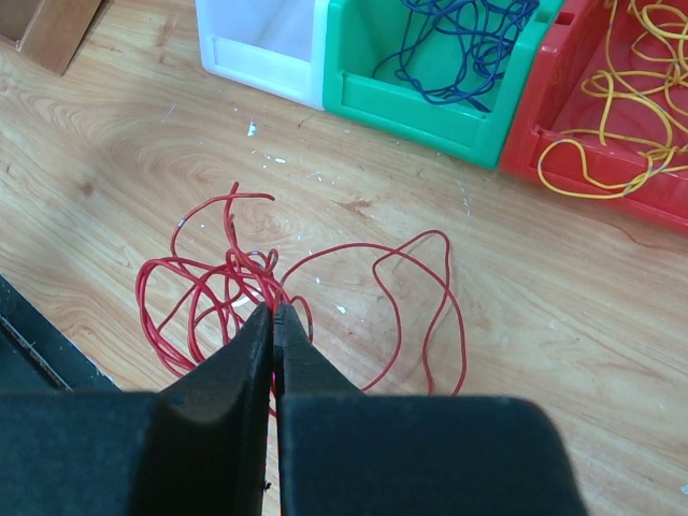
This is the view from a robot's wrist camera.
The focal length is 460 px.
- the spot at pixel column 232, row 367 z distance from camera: 90 millimeters
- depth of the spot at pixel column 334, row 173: 331 millimeters
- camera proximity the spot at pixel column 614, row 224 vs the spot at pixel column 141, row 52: the spot at pixel column 614, row 224
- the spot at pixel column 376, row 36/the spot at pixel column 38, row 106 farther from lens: the spot at pixel column 38, row 106
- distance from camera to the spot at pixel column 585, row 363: 254 millimeters
